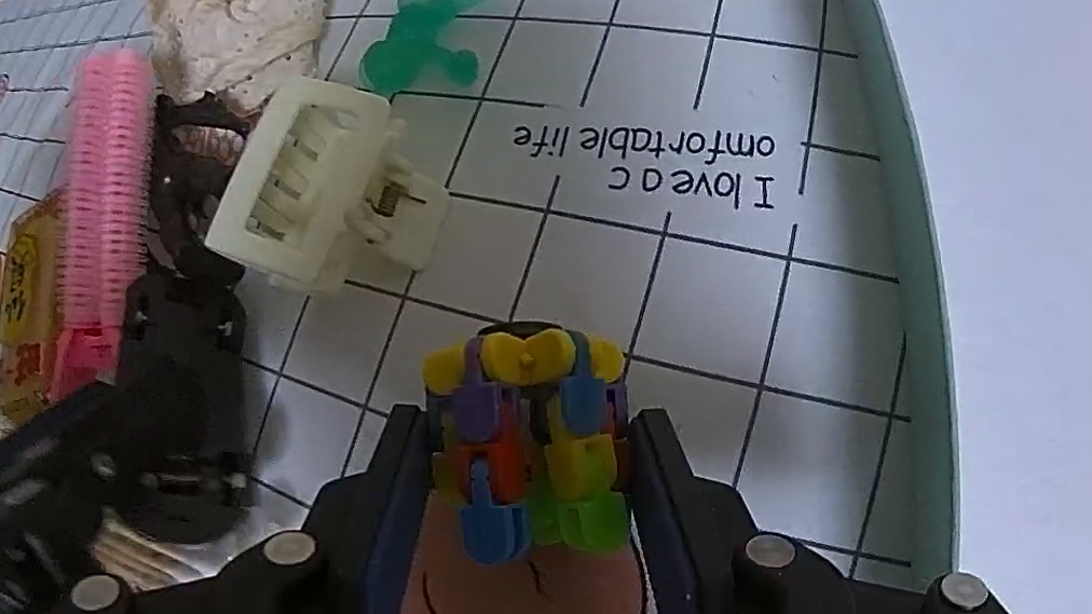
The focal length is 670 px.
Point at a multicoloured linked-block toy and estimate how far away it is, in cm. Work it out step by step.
Location: (530, 403)
Endpoints: (441, 449), (624, 432)
Span in the image = √((624 − 441)² + (449 − 432)²) = 184 px
True span ≈ 3.1 cm
Depth = focal length × true span ÷ span in the image = 670 × 3.1 ÷ 184 = 11.3 cm
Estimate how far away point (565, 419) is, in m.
0.105
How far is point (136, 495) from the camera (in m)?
0.126
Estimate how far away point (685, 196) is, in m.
0.151
